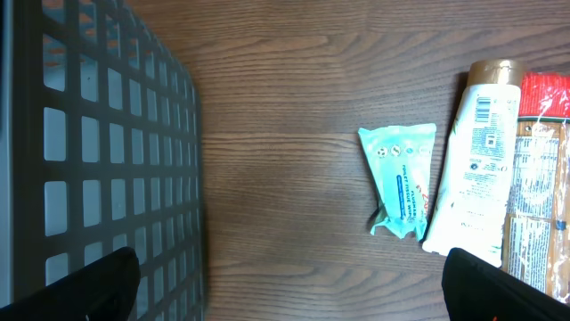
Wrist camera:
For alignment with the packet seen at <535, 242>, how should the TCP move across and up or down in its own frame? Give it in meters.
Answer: right 0.251 meters; down 0.127 meters
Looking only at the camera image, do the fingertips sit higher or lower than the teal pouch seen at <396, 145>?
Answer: lower
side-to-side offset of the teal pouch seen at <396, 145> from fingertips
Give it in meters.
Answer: right 0.121 meters
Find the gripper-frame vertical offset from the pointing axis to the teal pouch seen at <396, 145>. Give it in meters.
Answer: down 0.051 meters
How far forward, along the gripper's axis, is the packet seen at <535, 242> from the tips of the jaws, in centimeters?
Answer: 15.2 centimeters
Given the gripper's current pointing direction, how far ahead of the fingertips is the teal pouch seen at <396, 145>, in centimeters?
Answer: 22.0 centimeters
